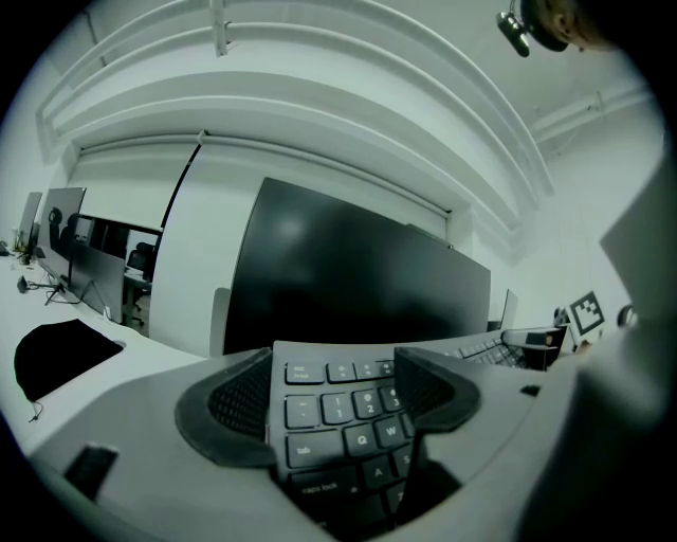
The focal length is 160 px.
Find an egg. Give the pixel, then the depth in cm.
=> Egg not found.
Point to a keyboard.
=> (345, 408)
